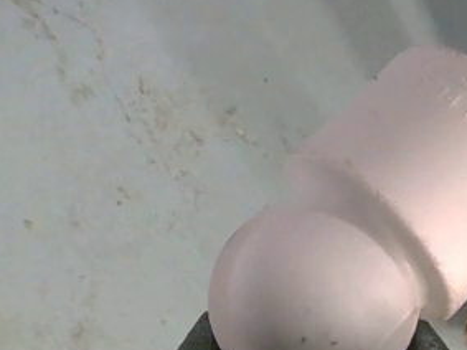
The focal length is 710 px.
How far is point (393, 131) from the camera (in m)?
0.105
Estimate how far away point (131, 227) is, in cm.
25.2
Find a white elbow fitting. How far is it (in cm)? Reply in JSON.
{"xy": [428, 169], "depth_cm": 10.3}
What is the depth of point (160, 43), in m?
0.254
